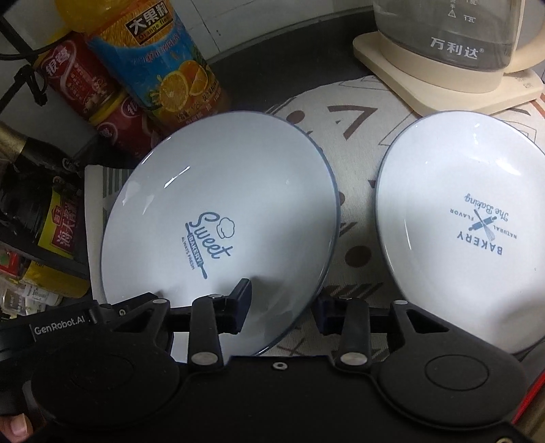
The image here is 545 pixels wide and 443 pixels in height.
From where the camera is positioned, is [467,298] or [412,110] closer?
[467,298]

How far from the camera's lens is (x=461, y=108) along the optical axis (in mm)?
154

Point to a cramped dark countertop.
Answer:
(273, 75)

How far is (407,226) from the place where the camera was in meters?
0.147

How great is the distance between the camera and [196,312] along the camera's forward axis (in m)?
0.081

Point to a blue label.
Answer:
(164, 65)

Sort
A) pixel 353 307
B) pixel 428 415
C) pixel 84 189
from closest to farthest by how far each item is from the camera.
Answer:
pixel 428 415, pixel 353 307, pixel 84 189

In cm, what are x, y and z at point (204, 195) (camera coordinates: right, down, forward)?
(-6.4, -2.6, 21.0)

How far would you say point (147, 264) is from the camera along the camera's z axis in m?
0.198

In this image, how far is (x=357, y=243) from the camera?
0.543 feet

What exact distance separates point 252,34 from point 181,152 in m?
0.170

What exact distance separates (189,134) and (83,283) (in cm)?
17.4

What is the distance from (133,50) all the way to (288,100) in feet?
0.502

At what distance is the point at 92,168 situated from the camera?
19.3cm

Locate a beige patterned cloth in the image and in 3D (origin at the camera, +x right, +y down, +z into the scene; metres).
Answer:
(354, 143), at (0.061, -0.067, 0.193)

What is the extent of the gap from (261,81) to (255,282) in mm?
213

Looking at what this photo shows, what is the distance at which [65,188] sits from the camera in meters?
0.182

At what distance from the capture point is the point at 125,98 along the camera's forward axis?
19.6cm

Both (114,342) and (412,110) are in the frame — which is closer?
(114,342)

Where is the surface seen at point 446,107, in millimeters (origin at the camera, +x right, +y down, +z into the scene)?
(136, -96, 158)
